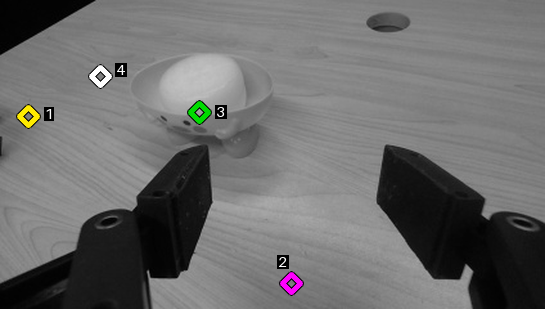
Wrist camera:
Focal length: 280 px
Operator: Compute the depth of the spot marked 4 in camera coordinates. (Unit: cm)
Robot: 35.9 centimeters
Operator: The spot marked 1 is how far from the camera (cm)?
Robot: 32.7 centimeters
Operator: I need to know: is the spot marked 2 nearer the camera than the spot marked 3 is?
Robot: yes
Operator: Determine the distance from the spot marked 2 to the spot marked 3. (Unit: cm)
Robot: 12.8 centimeters
